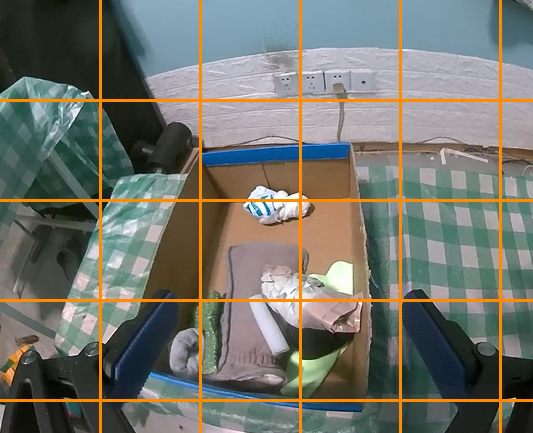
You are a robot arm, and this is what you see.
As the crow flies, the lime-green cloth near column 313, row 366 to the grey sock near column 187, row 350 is 5.6 inches.
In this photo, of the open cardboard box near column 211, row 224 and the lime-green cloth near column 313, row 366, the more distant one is the open cardboard box.
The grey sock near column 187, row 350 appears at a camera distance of 10.7 inches.
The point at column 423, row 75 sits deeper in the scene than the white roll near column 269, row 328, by 16.9 inches.
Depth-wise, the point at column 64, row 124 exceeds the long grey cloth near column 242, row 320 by 4.0 inches.
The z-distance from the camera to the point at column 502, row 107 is 25.9 inches.
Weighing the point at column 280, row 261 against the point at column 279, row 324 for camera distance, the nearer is the point at column 279, row 324.
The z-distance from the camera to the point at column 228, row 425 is 10.0 inches.
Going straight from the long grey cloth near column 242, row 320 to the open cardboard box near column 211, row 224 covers 7.2 inches.
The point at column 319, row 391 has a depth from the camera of 10.2 inches.
